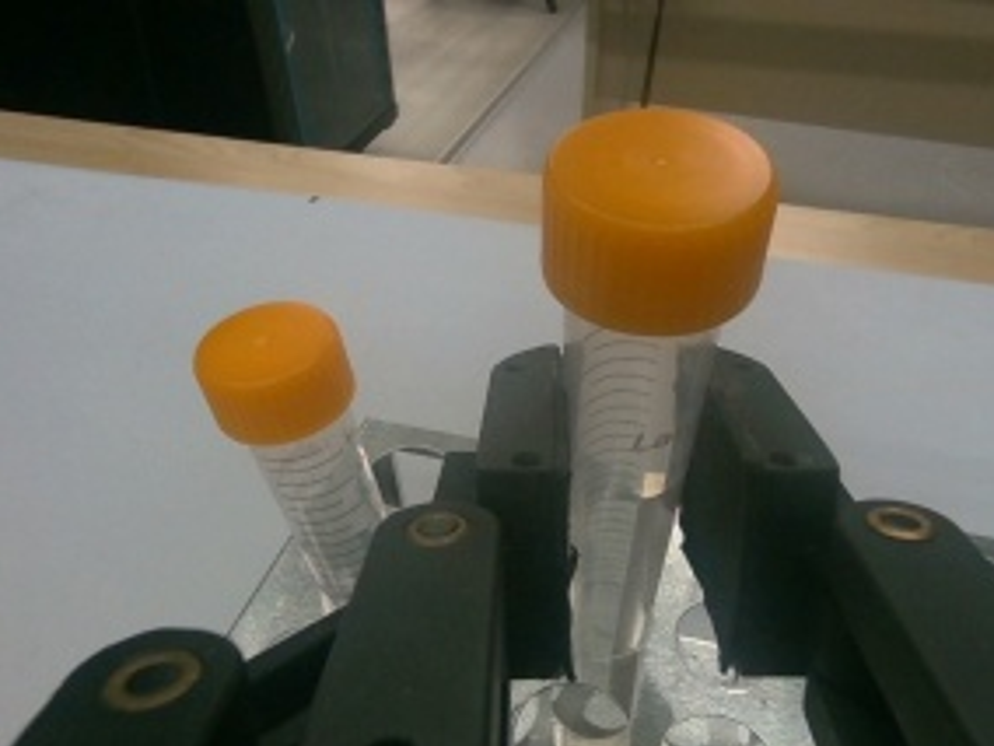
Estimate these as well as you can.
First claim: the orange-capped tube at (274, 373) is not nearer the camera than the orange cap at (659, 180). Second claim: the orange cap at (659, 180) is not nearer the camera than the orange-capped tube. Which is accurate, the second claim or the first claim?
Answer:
the first claim
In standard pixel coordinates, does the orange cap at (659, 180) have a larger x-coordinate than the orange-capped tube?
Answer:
yes
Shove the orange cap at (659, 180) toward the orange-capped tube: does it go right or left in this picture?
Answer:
left
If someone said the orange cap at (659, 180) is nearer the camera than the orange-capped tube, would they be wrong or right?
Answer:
right
